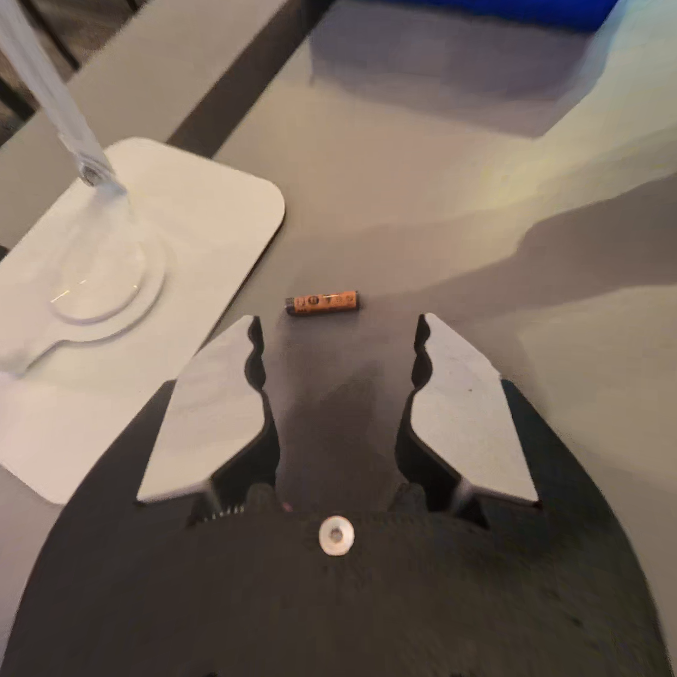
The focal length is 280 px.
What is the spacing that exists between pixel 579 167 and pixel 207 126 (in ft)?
0.906

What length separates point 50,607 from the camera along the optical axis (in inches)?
1.74

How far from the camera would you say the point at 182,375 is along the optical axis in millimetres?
89

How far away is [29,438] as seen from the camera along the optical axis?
15.9cm

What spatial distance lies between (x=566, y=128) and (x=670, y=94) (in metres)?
0.079

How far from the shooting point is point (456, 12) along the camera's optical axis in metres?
0.249

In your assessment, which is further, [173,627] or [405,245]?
[405,245]

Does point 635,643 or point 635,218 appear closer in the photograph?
point 635,643

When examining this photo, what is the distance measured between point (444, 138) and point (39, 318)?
0.299 m

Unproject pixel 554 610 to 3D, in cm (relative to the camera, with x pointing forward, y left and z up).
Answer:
(4.1, -3.1, -3.9)

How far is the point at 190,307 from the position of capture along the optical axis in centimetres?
17.6

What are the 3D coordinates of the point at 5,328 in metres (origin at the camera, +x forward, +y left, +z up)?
(0.180, 0.211, 0.006)

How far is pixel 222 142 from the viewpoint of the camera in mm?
224

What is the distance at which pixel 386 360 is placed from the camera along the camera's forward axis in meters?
0.161

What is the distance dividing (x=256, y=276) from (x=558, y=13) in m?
0.314

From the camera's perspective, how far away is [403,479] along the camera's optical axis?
141mm

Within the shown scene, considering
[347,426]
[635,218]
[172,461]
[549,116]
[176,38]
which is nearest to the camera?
[172,461]

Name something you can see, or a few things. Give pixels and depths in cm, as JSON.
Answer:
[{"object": "small orange battery", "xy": [322, 302], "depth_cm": 16.6}, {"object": "grey table", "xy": [403, 205], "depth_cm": 19.2}]
